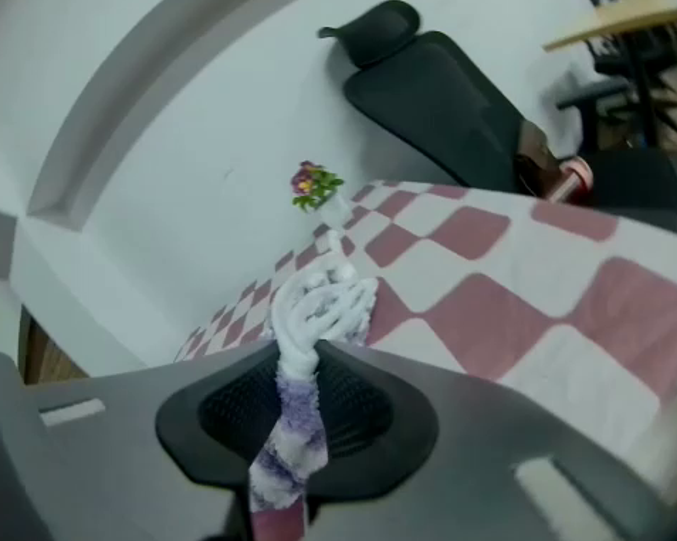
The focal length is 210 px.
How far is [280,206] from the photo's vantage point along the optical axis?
0.574m

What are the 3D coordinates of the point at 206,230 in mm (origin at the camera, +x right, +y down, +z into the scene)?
(-393, -112, 550)

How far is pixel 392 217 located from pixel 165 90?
28.19 inches

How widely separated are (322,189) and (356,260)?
0.176 m

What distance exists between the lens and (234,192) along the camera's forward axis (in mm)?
528

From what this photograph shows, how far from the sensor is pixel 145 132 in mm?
384

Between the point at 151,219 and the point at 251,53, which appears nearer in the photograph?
the point at 251,53

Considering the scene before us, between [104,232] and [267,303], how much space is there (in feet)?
2.208

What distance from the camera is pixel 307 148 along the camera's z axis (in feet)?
1.732

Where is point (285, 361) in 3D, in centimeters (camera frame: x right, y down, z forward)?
(-2.5, 4.7, 10.3)

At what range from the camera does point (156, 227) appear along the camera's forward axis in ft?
1.662

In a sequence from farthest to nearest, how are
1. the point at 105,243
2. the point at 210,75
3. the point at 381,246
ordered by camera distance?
1. the point at 105,243
2. the point at 210,75
3. the point at 381,246

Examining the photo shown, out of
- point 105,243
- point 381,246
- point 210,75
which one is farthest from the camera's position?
point 105,243

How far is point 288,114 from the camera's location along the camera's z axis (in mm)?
478

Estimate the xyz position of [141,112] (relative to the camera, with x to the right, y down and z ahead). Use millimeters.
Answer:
(-571, -455, 353)

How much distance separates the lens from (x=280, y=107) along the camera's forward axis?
0.465 m

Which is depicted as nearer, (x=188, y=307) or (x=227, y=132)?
(x=227, y=132)

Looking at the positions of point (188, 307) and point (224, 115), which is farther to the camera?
point (188, 307)

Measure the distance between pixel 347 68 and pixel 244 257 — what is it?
652mm

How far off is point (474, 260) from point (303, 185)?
0.335 m

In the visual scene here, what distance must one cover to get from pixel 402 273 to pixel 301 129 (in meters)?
0.499

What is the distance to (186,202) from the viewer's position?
50.3cm

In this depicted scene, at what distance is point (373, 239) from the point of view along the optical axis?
0.338 m
